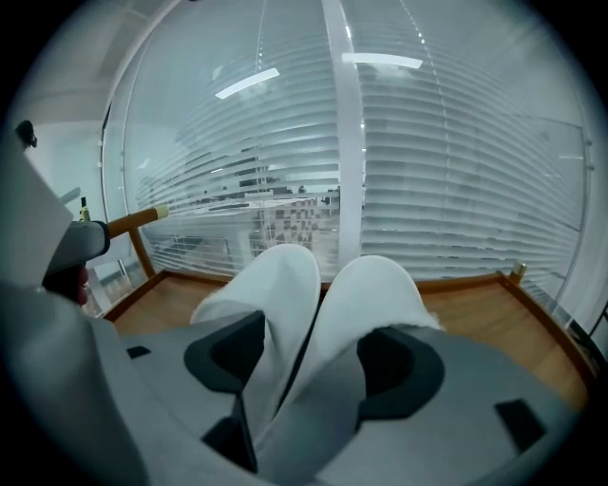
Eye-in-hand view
What's the depth of the spot at pixel 372,138 in this frame? Use cm.
I'd estimate 18.1 centimeters.
What's the distance from my viewpoint to the spot at pixel 411,183? Use cm.
18.9 centimeters or so.
Distance of the blinds near 427,171 from the lens? Use cm.
Looks like 17.5 centimeters.
